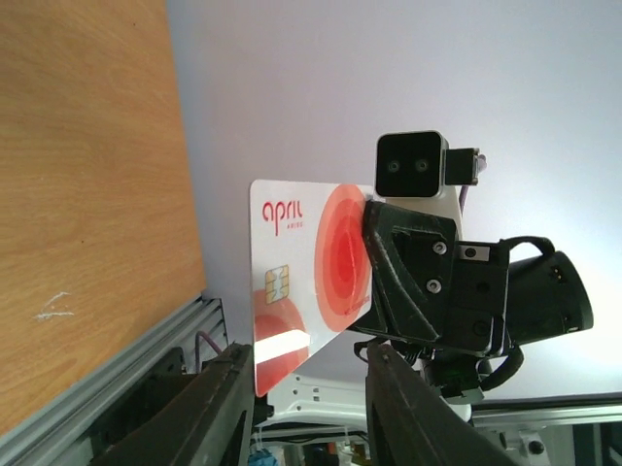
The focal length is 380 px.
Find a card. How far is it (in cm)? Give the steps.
Pixel: (309, 261)
Endpoints: (311, 183), (311, 355)
Span in the image = 355 - 183 = 172 px
Physical span ≈ 5.4 cm
Distance = focal length * physical span / span in the image = 380 * 5.4 / 172 = 11.9 cm
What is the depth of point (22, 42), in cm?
34.1
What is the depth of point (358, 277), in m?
0.15
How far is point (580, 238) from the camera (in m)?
0.68
